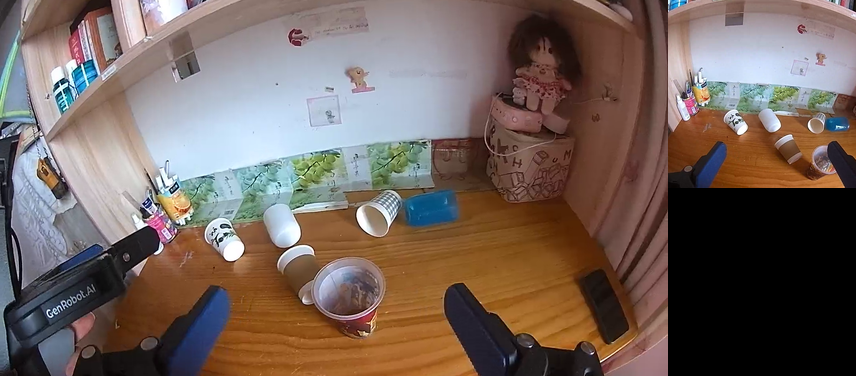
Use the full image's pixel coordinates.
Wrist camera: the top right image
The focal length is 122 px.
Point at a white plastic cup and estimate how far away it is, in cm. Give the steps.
Position in the image: (769, 120)
Opposite edges: (762, 109), (776, 131)
Span in the image = √((776 - 762)² + (131 - 109)²) = 26 px
Real span ≈ 10.4 cm
Distance from the camera = focal length · real span / span in the image = 122 · 10.4 / 26 = 48.8 cm
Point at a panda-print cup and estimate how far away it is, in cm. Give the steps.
Position in the image: (735, 122)
Opposite edges: (727, 112), (746, 131)
Span in the image = √((746 - 727)² + (131 - 112)²) = 27 px
Real span ≈ 10.6 cm
Distance from the camera = focal length · real span / span in the image = 122 · 10.6 / 27 = 47.9 cm
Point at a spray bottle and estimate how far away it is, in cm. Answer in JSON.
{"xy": [683, 108], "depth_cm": 43.4}
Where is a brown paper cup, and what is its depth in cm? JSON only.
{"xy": [788, 151], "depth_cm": 37.0}
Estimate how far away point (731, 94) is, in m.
0.631
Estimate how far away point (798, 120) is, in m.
0.564
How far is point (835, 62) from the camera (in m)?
0.504
